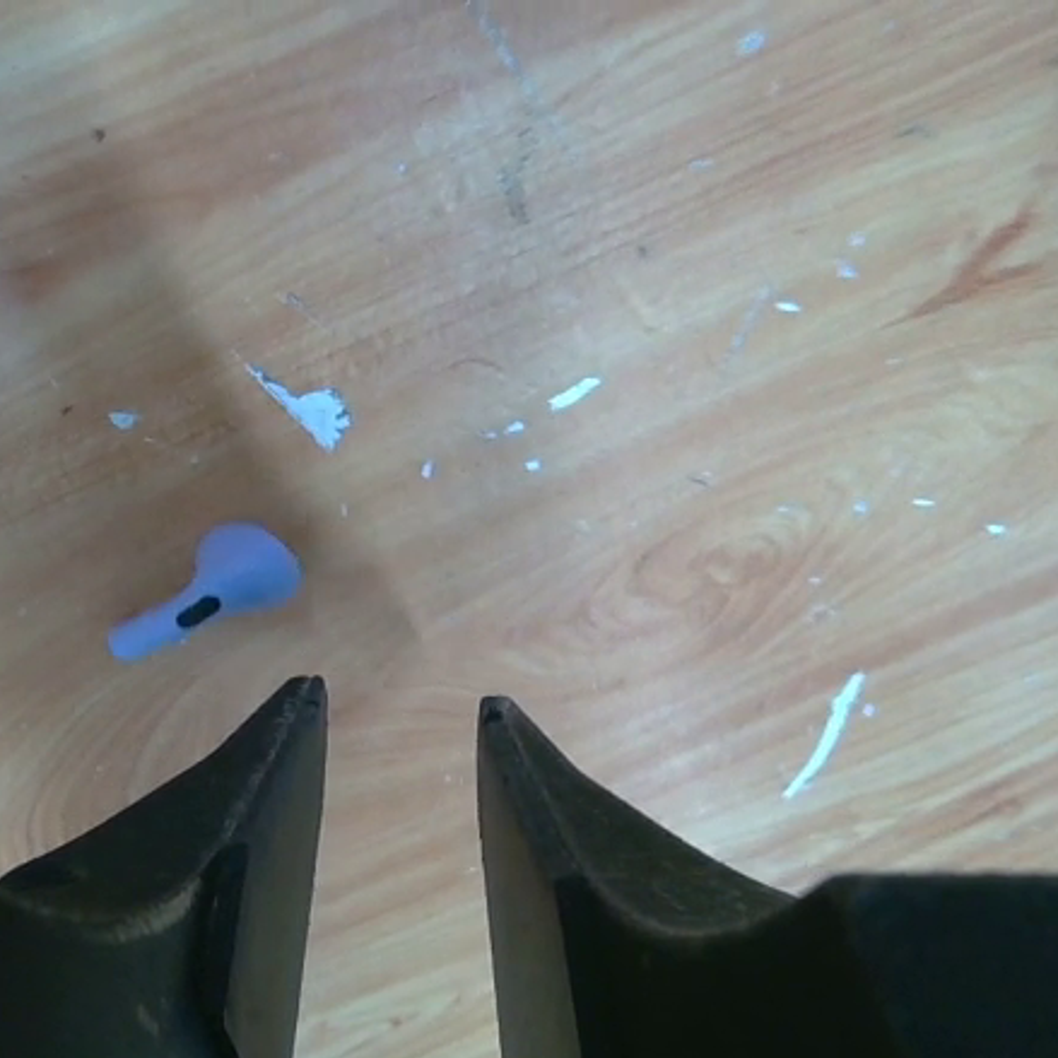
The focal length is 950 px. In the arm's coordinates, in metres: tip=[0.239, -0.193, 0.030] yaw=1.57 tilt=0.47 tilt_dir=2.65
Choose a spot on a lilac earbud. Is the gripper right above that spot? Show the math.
Lilac earbud: pixel (247, 567)
Spot straight below the gripper: (370, 644)
Gap right in the image ≈ -0.021 m
Gap up in the image ≈ 0.019 m
Image right, in the arm's axes = (cos(yaw), sin(yaw)) = (cos(1.57), sin(1.57)) = (0.001, 1.000)
Image up, in the arm's axes = (-sin(yaw), cos(yaw)) = (-1.000, 0.001)
Move = gap right · image right + gap up · image up = -0.021 · (0.001, 1.000) + 0.019 · (-1.000, 0.001) = (-0.019, -0.021) m
Goal = tip + move = (0.239, -0.193) + (-0.019, -0.021) = (0.220, -0.214) m
Length of the move = √((-0.019)² + (-0.021)²) = 0.028 m
Lined up (within 0.02 m)? 0.028 ≥ 0.02, so no
